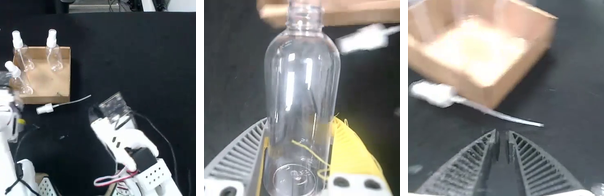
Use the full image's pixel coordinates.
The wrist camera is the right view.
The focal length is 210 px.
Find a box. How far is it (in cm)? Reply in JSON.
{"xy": [481, 50], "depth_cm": 29.7}
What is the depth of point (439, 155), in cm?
21.3
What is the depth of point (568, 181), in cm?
8.8
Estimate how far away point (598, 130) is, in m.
0.24
